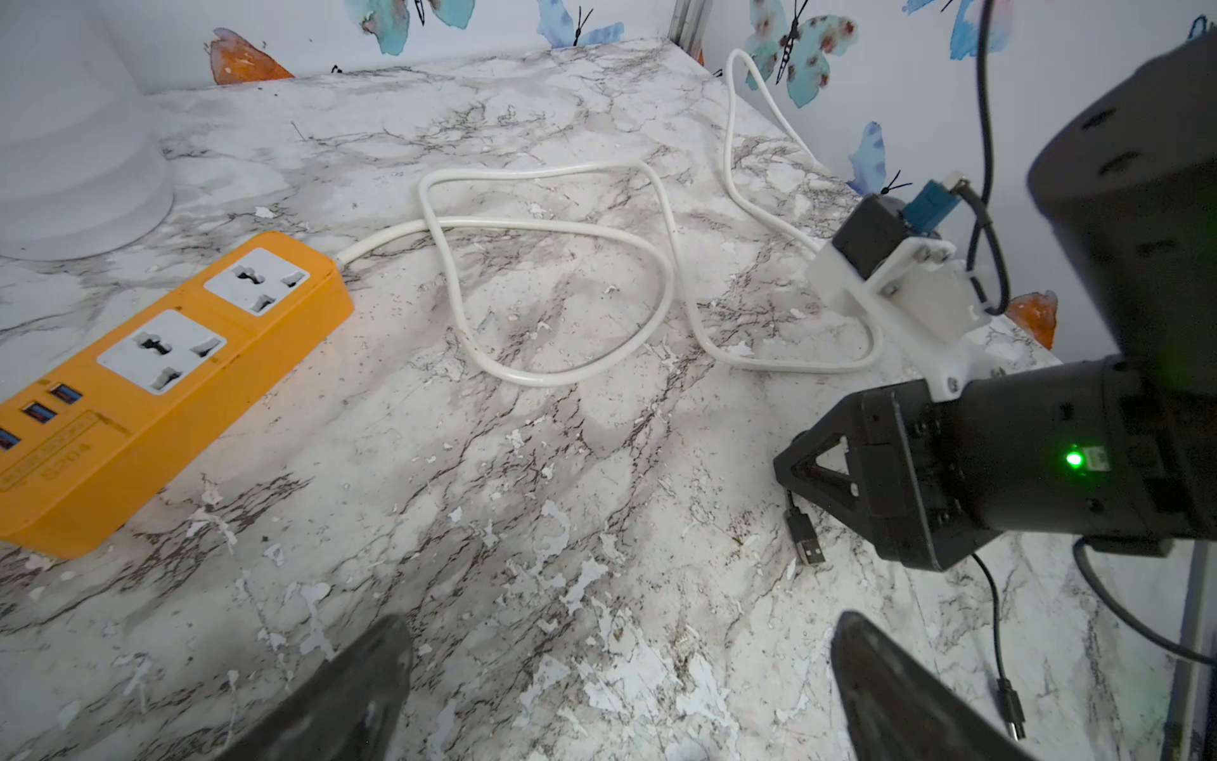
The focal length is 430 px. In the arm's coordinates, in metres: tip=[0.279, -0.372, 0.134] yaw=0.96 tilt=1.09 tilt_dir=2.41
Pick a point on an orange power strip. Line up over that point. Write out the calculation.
Orange power strip: pixel (108, 426)
Going straight down, the gripper lands at: (551, 667)
Error right in the picture ≈ -0.189 m
Error up in the picture ≈ 0.074 m
Picture right, in the arm's axes = (cos(yaw), sin(yaw)) = (cos(0.96), sin(0.96)) = (0.574, 0.819)
Picture up, in the arm's axes = (-sin(yaw), cos(yaw)) = (-0.819, 0.574)
Move = error right * picture right + error up * picture up = -0.189 * (0.574, 0.819) + 0.074 * (-0.819, 0.574) = (-0.169, -0.112) m
New position = tip + move = (0.279, -0.372) + (-0.169, -0.112) = (0.110, -0.484) m
Distance to move = sqrt((-0.169)^2 + (-0.112)^2) = 0.203 m
Lined up before the move (within 0.02 m)? 0.203 >= 0.02, so no
